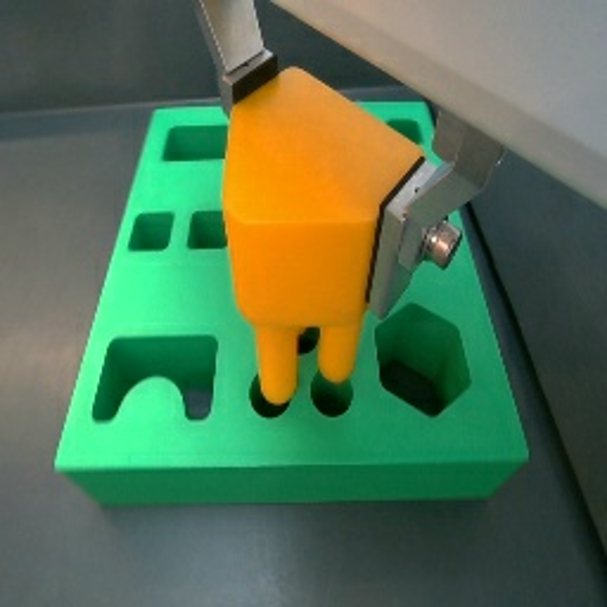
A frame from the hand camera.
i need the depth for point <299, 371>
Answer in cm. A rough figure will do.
20 cm
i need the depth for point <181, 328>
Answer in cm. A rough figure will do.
21 cm
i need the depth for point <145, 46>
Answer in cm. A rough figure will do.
37 cm
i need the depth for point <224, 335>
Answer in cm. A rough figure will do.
21 cm
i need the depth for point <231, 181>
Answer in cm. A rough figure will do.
12 cm
